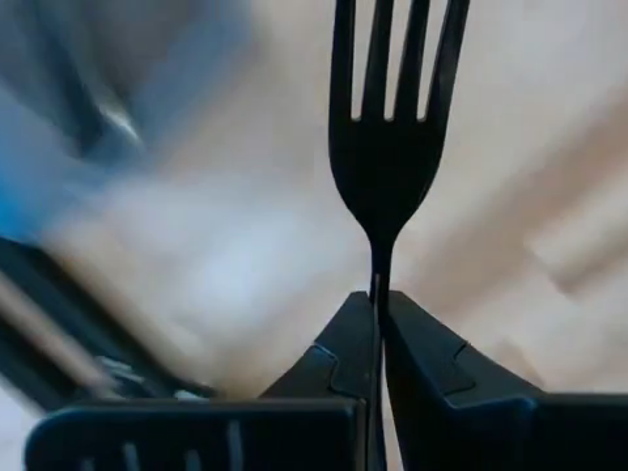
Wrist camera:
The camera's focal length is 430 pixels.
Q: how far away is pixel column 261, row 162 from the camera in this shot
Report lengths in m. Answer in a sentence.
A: From the lens, pixel column 261, row 162 is about 0.231 metres away.
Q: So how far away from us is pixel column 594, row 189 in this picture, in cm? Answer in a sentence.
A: The estimated depth of pixel column 594, row 189 from the camera is 21.7 centimetres.
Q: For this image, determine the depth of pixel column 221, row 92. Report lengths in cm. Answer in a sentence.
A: Seen from the camera, pixel column 221, row 92 lies at a depth of 22.2 centimetres.
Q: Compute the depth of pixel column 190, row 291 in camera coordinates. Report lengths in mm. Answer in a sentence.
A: The z-distance from the camera to pixel column 190, row 291 is 259 millimetres.
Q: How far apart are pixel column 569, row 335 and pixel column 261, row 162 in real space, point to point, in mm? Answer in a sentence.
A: The distance of pixel column 569, row 335 from pixel column 261, row 162 is about 207 millimetres.
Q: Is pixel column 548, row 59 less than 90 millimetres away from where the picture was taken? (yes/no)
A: no
